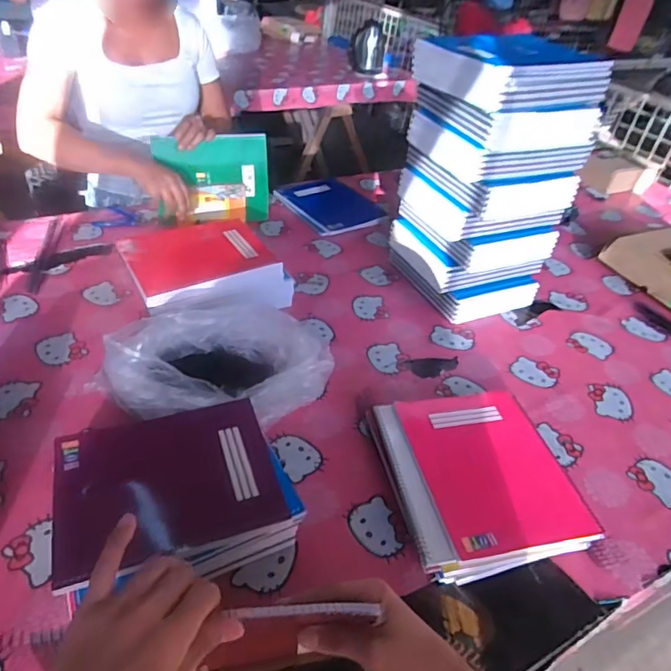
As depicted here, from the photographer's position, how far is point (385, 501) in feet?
2.356

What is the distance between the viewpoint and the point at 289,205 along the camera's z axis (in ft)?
4.593

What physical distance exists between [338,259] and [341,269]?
4.9 cm

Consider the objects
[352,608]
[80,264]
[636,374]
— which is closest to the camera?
[352,608]

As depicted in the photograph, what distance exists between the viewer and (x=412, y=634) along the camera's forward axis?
41.4 centimetres

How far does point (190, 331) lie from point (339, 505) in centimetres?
35.9

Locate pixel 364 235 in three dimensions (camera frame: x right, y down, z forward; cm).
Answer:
(7.3, -25.0, 131.5)

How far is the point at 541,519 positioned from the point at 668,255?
0.849 meters

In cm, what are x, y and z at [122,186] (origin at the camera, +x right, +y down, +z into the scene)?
(-54.1, -37.8, 133.6)

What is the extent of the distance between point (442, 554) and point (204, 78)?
4.083ft

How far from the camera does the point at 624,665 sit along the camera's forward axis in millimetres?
1454

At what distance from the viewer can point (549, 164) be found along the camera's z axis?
3.036 ft

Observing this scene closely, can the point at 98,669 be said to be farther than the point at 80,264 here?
No

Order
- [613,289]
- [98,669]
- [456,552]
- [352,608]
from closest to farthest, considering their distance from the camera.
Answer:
[98,669], [352,608], [456,552], [613,289]

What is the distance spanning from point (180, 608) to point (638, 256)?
126.2cm

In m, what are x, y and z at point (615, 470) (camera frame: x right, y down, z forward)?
(0.431, 0.208, 0.809)

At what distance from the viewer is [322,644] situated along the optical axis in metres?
0.413

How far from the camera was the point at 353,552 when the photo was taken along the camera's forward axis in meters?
0.656

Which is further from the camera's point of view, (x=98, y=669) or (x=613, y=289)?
(x=613, y=289)

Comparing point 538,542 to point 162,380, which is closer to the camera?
point 538,542

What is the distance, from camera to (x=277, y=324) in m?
0.886

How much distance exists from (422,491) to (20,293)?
83.9 centimetres

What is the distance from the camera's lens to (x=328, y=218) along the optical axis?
1369 millimetres
